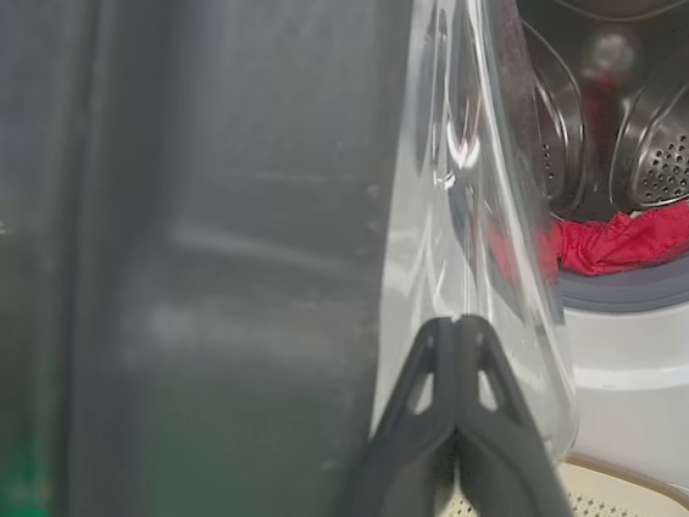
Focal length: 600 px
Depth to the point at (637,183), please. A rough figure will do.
0.78m.

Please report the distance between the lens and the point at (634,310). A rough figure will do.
0.50m.

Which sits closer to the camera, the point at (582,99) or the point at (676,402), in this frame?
The point at (676,402).

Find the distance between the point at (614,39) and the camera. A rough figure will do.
0.72m.

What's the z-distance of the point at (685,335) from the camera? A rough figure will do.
0.50m.

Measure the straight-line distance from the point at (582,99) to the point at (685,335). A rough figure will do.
0.40m.

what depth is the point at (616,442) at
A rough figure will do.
0.56m.

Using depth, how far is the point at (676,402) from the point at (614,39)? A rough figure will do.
0.47m.

